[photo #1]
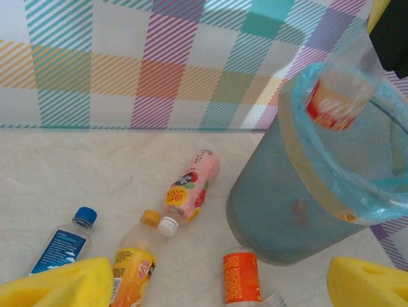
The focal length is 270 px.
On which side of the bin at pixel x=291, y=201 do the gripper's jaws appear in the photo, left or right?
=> left
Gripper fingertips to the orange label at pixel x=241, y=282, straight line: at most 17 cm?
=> No
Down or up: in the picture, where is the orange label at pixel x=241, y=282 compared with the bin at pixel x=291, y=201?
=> down
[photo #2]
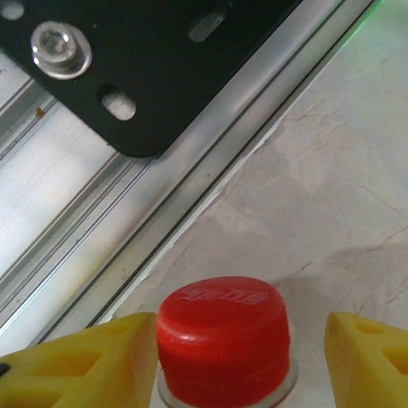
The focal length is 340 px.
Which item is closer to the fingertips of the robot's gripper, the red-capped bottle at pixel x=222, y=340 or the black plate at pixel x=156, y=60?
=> red-capped bottle
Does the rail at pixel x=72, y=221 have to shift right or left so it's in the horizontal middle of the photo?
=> right
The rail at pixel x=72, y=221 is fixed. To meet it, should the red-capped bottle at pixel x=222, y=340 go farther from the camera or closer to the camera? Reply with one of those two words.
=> farther
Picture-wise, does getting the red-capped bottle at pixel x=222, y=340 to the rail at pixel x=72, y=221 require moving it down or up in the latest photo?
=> up
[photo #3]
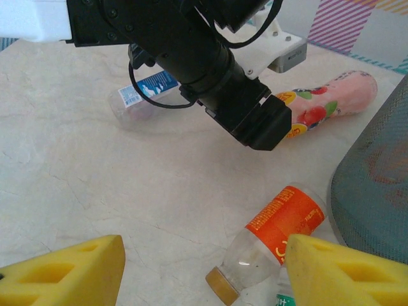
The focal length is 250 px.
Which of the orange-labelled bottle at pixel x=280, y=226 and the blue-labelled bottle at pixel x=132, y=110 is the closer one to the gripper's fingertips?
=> orange-labelled bottle
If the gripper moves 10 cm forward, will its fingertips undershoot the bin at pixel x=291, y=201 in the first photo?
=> Yes
